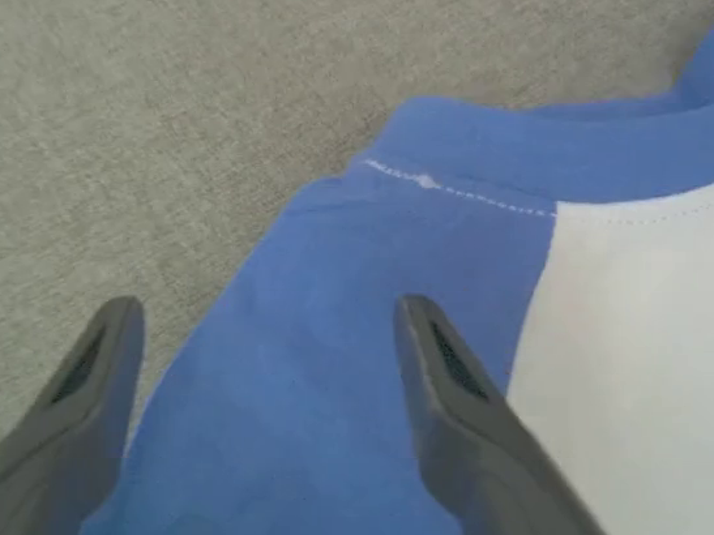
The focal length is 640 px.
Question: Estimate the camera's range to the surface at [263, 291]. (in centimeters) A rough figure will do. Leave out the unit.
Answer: 13

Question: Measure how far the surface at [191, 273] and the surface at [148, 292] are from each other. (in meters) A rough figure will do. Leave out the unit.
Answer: 0.01

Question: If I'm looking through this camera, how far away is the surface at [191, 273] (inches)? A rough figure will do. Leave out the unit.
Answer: 6

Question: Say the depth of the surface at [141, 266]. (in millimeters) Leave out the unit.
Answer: 145

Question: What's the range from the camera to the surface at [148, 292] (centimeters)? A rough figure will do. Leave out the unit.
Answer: 14

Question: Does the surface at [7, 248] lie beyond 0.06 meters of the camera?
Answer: Yep.

